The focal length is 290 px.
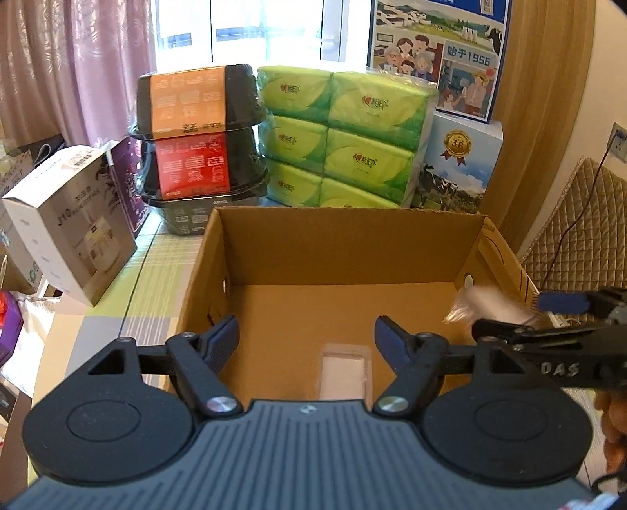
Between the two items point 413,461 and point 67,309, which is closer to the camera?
point 413,461

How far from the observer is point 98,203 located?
0.317 m

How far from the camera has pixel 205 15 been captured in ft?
3.227

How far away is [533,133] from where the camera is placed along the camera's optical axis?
55.7cm

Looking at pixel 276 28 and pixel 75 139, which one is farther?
pixel 276 28

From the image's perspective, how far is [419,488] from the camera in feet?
0.115

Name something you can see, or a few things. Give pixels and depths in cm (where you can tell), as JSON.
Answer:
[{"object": "box", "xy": [349, 251], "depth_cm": 35.6}, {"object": "clear tub", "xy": [346, 371]}]

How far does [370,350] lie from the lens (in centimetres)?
32.8

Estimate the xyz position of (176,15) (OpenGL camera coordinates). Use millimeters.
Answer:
(-623, 1107, -941)

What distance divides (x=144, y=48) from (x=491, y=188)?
137.5 cm

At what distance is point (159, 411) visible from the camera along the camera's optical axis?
5.2cm

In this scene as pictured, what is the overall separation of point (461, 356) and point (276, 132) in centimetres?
43.7

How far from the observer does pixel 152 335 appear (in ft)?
1.063

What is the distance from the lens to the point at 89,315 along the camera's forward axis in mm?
326

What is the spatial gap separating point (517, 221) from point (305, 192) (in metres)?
0.761

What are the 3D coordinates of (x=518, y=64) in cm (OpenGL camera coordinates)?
(47.1, 41.3, -42.2)

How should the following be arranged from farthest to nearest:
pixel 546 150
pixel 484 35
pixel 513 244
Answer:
pixel 513 244
pixel 546 150
pixel 484 35

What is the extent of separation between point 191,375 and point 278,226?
0.852ft
